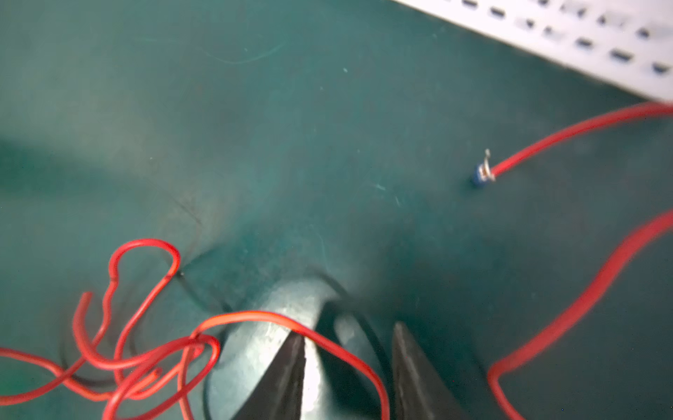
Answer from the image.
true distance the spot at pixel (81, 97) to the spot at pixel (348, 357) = 229mm
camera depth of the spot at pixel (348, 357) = 97mm
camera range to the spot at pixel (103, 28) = 166mm
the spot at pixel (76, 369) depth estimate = 125mm
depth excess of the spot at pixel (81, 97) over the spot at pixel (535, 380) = 73mm
